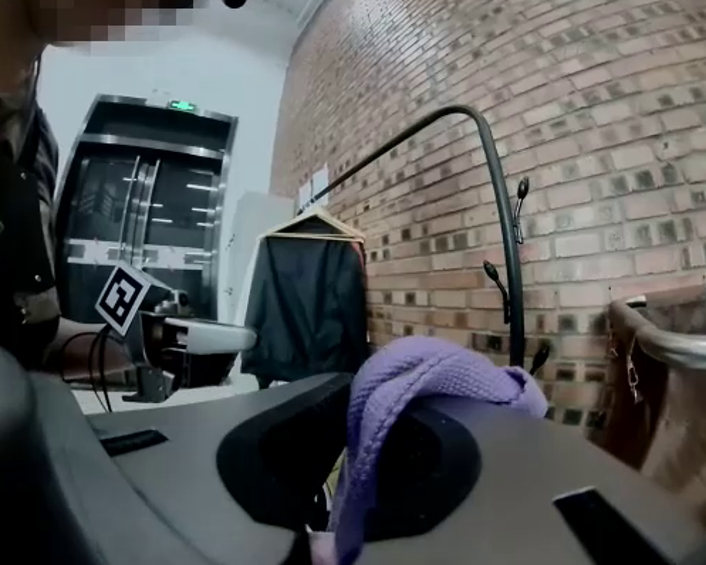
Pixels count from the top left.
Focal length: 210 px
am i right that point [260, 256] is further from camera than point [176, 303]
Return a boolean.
true
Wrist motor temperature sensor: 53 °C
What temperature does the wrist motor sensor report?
The wrist motor sensor reports a temperature of 53 °C.
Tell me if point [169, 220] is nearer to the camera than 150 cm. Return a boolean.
false
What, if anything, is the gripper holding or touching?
The gripper is touching a purple, textured piece of fabric.
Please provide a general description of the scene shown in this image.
The image shows an indoor area with a brick wall on the right and dark double doors beneath a lit green sign on the left. A dark garment hangs on a wooden hanger from a black rack, and a person is partly visible at the left edge beside a device bearing a black-and-white square marker. In the foreground, a purple textured fabric item lies across the grey and black gripper.
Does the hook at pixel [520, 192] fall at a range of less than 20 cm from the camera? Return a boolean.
false
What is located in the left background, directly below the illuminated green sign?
It is a set of dark double doors with a metallic frame.
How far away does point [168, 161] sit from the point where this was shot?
~190.2 cm
